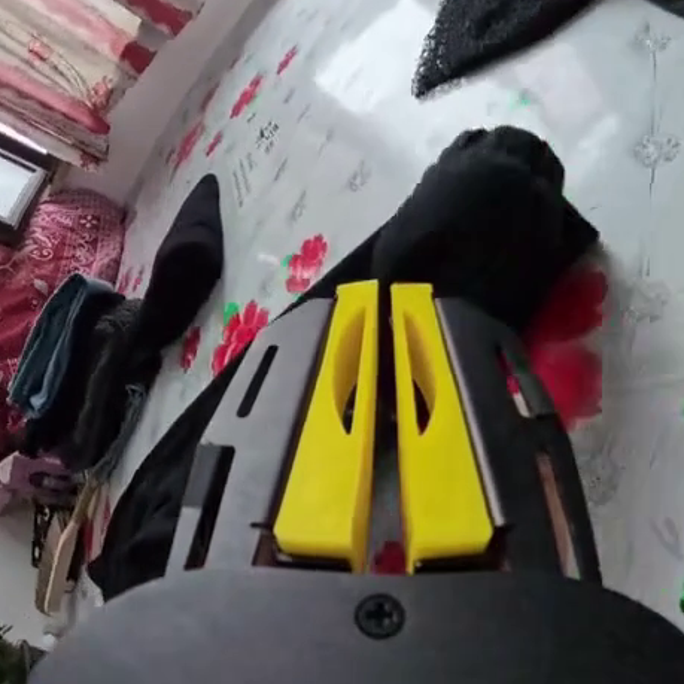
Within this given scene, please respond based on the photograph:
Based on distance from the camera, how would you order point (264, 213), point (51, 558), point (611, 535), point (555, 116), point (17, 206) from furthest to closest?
point (17, 206), point (51, 558), point (264, 213), point (555, 116), point (611, 535)

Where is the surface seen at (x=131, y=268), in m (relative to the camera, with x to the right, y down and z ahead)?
(-0.709, -0.231, 1.301)

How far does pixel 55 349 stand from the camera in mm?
793

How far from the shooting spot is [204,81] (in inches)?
56.29

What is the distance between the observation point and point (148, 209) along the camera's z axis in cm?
139.8

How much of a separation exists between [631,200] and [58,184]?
82.60 inches

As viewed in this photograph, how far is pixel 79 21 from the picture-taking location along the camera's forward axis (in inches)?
44.25

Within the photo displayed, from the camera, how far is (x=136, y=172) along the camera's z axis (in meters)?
1.693

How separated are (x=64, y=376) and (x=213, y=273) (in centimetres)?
42.4

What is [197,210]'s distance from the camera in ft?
2.550

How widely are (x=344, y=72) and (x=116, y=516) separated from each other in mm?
925

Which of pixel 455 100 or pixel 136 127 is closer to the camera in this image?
pixel 455 100

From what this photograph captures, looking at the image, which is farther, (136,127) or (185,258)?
(136,127)

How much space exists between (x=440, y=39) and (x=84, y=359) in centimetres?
89.3

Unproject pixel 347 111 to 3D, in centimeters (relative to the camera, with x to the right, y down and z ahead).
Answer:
(0.6, -34.8, 57.4)

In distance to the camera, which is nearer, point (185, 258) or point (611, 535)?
point (611, 535)

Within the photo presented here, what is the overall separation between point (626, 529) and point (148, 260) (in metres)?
1.285

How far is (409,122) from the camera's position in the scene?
0.456 m

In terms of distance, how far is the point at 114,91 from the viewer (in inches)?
53.87

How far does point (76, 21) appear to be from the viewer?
1.120 m

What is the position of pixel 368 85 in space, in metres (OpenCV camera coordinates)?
(0.037, -0.383, 0.555)

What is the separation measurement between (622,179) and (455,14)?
36.6 centimetres

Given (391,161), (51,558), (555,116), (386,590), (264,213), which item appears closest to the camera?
(386,590)
